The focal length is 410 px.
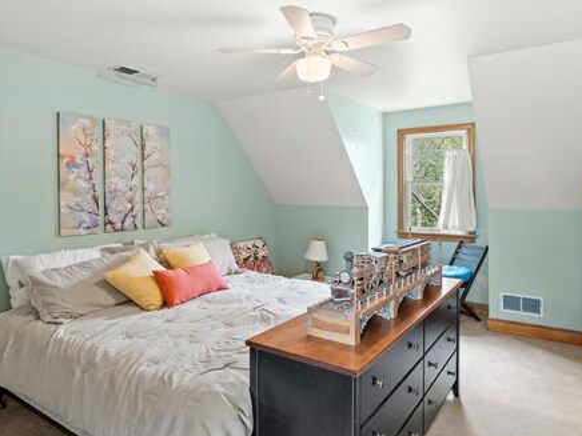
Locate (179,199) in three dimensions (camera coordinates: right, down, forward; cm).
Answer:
(-111, -18, 398)

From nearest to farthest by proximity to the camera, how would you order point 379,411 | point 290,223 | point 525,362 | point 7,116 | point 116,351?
point 379,411, point 116,351, point 7,116, point 525,362, point 290,223

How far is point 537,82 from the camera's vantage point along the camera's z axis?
3.05 metres

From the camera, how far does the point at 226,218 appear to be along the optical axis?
454 cm

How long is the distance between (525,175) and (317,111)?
197 cm

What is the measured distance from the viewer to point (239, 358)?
1.86 meters

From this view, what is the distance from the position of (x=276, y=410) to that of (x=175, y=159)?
2.92 metres

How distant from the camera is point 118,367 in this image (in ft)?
6.01

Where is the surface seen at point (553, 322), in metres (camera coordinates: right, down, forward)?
(2.40, 0.96, 3.82)

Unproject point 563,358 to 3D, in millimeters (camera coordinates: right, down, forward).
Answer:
(2234, 1153, 3422)

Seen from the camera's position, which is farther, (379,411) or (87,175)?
(87,175)

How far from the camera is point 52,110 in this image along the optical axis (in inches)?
118

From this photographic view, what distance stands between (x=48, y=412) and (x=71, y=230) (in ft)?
4.77

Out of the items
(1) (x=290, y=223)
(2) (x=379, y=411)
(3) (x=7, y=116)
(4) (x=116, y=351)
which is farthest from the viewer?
(1) (x=290, y=223)

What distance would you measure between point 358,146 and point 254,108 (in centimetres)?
121

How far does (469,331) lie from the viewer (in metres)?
4.05

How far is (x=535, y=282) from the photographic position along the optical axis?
389cm

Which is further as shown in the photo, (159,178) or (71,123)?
(159,178)

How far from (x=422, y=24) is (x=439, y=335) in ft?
6.06

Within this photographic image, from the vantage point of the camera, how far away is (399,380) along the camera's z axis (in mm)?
1824

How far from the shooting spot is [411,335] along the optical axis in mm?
1957

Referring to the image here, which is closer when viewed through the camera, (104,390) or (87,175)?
(104,390)

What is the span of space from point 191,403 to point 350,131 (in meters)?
3.37
